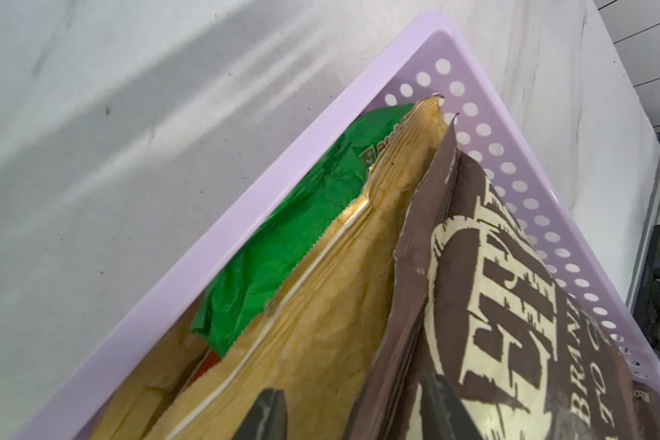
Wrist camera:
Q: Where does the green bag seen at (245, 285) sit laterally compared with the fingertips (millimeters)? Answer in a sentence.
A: The side offset from the fingertips to the green bag seen at (245, 285) works out to 33 mm left.
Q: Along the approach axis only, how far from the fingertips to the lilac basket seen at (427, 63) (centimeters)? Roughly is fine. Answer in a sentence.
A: The lilac basket seen at (427, 63) lies ahead of the gripper tips, along the gripper axis, by 15 cm.
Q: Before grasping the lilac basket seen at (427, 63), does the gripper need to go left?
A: No.
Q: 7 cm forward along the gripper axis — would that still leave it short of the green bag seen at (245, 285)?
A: No.
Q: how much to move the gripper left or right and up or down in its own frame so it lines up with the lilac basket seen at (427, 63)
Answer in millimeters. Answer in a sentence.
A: To center the lilac basket seen at (427, 63) on the tool axis, the gripper moves 54 mm right and 61 mm up.
